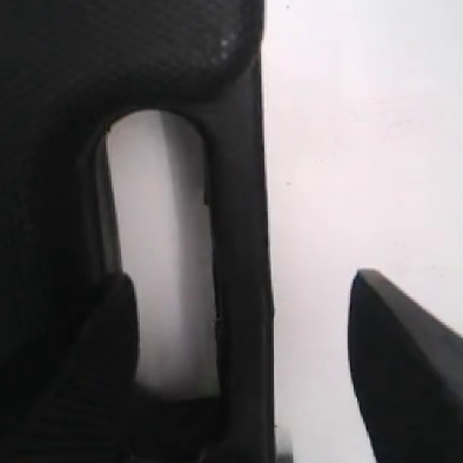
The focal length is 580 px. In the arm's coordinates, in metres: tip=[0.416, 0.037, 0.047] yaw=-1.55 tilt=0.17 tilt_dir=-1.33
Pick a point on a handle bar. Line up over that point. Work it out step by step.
Handle bar: at (239, 162)
Where the gripper would land: (222, 289)
Error right in the picture ≈ 0.003 m
Error up in the picture ≈ 0.034 m
Picture right, in the arm's axes = (cos(yaw), sin(yaw)) = (cos(-1.55), sin(-1.55)) = (0.021, -1.000)
Picture up, in the arm's axes = (-sin(yaw), cos(yaw)) = (1.000, 0.021)
Move = error right × picture right + error up × picture up = 0.003 × (0.021, -1.000) + 0.034 × (1.000, 0.021) = (0.034, -0.002) m
Goal = tip + move = (0.416, 0.037) + (0.034, -0.002) = (0.450, 0.035) m
Distance to move = √(0.034² + (-0.002)²) = 0.034 m
Lined up already (within 0.02 m)? 0.034 ≥ 0.02, so no
